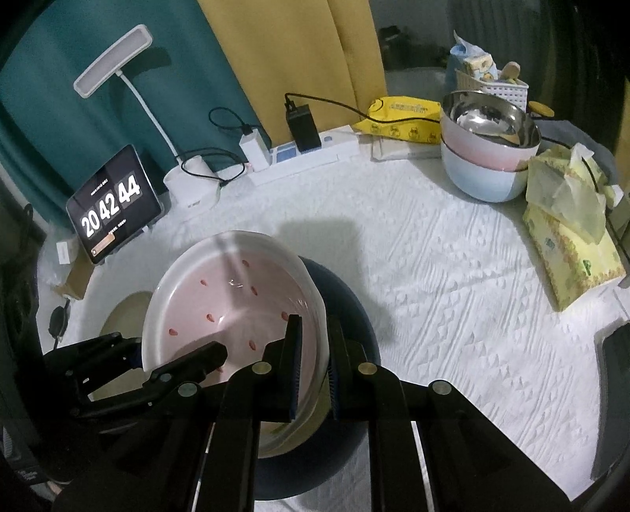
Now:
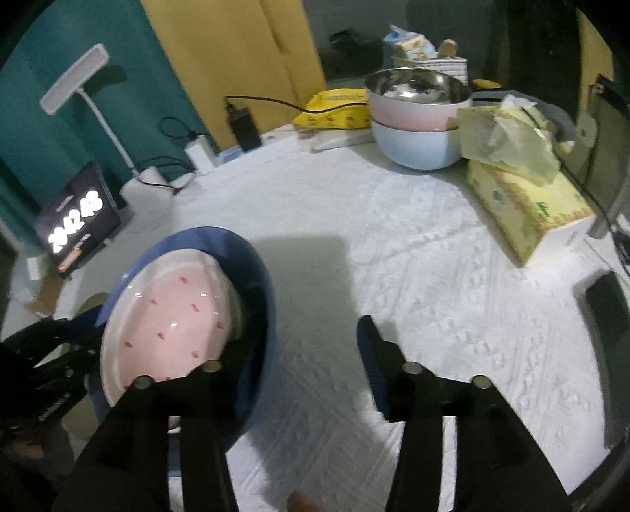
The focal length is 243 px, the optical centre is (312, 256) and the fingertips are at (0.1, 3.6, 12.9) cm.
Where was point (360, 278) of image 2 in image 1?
[424, 307]
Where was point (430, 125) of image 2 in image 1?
[502, 165]
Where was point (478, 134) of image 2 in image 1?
[545, 186]
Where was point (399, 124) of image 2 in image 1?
[472, 158]
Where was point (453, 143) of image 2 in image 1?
[518, 183]
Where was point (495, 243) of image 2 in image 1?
[540, 285]
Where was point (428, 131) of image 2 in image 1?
[499, 170]
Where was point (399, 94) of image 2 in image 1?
[470, 119]
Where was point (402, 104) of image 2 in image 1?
[479, 140]
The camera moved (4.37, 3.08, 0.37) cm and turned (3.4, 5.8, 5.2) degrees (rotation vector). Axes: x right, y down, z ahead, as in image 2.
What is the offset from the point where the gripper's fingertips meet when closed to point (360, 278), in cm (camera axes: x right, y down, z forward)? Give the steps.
In image 1: (424, 307)
Lens distortion: too large to triangulate
Depth ≈ 19.8 cm
Right of the camera = (x - centre x) × depth / focal length = (360 - 312) × 19.8 / 243 = 3.9 cm
Down from the camera = (y - centre y) × depth / focal length = (278 - 256) × 19.8 / 243 = 1.8 cm
Offset = (right, down, depth) - fingertips = (3.9, 1.8, 19.8) - (0.1, 3.6, 12.9) = (3.8, -1.8, 6.9) cm
Between the fingers? no
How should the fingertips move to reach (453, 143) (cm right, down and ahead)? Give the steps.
In image 1: (518, 183)
Lens distortion: too large to triangulate
Depth ≈ 19.2 cm
Right of the camera ≈ 14.0 cm
Down from the camera ≈ -11.2 cm
Offset = (right, down, depth) - fingertips = (14.0, -11.2, 19.2) - (0.1, 3.6, 12.9) = (13.9, -14.8, 6.3) cm
Between the fingers? no
